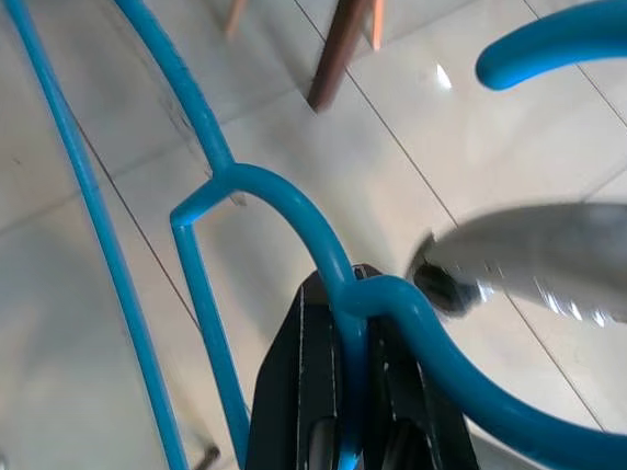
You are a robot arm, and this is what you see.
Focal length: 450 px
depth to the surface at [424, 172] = 101.9 cm.
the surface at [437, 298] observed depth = 49.6 cm.
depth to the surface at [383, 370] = 7.1 cm.
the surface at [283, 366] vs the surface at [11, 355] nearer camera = The surface at [283, 366].
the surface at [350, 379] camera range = 7.7 cm.
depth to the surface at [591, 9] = 7.6 cm.
